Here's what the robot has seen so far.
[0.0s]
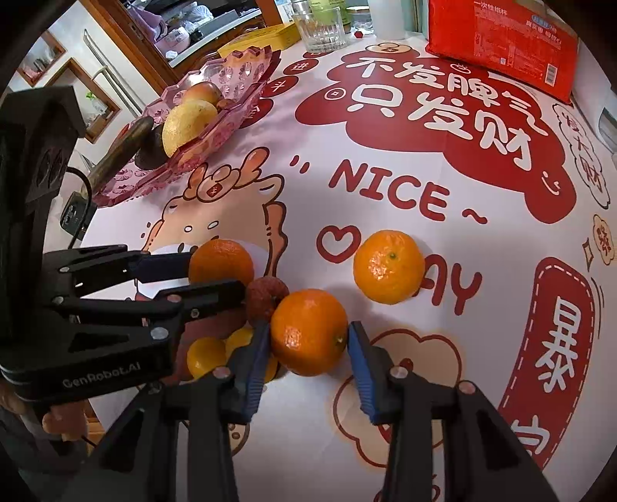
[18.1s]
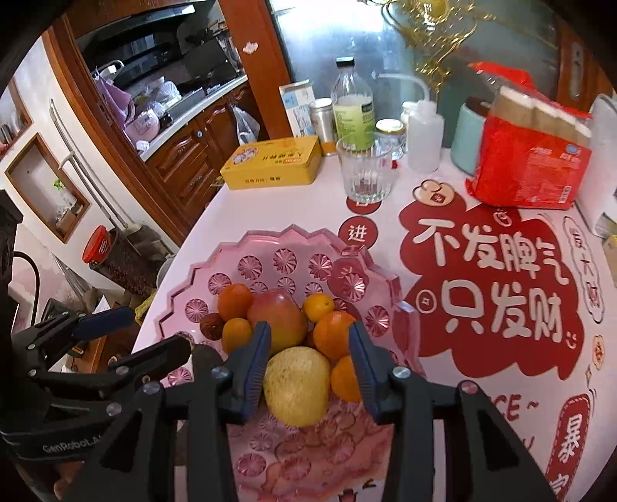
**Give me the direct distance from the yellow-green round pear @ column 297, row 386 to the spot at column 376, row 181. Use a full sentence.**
The yellow-green round pear @ column 297, row 386 and the spot at column 376, row 181 are 28 cm apart.

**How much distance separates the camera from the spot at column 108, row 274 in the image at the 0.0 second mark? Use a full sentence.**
Measured from the camera, the spot at column 108, row 274 in the image at the 0.0 second mark is 11 cm away.

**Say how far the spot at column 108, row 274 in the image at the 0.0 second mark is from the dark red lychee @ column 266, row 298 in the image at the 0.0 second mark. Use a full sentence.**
The spot at column 108, row 274 in the image at the 0.0 second mark and the dark red lychee @ column 266, row 298 in the image at the 0.0 second mark sit about 11 cm from each other.

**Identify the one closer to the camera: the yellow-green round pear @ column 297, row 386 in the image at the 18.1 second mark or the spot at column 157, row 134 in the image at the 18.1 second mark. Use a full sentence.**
Comparing the yellow-green round pear @ column 297, row 386 in the image at the 18.1 second mark with the spot at column 157, row 134 in the image at the 18.1 second mark, the nearer to the camera is the yellow-green round pear @ column 297, row 386 in the image at the 18.1 second mark.

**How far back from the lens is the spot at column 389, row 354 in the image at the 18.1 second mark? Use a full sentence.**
The distance between the camera and the spot at column 389, row 354 in the image at the 18.1 second mark comes out to 9 cm.

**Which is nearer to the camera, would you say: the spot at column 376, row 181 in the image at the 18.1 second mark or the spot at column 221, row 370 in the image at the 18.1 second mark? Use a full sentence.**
Of the spot at column 376, row 181 in the image at the 18.1 second mark and the spot at column 221, row 370 in the image at the 18.1 second mark, the one in front from the camera's view is the spot at column 221, row 370 in the image at the 18.1 second mark.

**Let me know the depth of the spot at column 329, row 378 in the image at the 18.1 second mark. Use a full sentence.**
Relative to the camera, the spot at column 329, row 378 in the image at the 18.1 second mark sits at a depth of 18 cm.

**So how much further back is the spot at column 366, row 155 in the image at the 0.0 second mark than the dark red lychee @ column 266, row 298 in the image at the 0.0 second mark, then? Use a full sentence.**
Taking the dark red lychee @ column 266, row 298 in the image at the 0.0 second mark as the reference, the spot at column 366, row 155 in the image at the 0.0 second mark is farther away by 5 cm.

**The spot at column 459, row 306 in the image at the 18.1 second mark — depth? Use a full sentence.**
Looking through the camera, the spot at column 459, row 306 in the image at the 18.1 second mark is about 24 cm away.

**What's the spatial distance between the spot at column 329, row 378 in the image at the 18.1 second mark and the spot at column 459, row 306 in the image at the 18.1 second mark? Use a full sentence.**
The real-world distance between the spot at column 329, row 378 in the image at the 18.1 second mark and the spot at column 459, row 306 in the image at the 18.1 second mark is approximately 18 cm.

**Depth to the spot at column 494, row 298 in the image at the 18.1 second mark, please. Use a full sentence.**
Measured from the camera, the spot at column 494, row 298 in the image at the 18.1 second mark is 23 cm away.

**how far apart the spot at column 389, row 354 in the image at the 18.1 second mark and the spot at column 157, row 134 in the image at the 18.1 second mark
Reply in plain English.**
Straight-line distance, the spot at column 389, row 354 in the image at the 18.1 second mark to the spot at column 157, row 134 in the image at the 18.1 second mark: 138 cm.

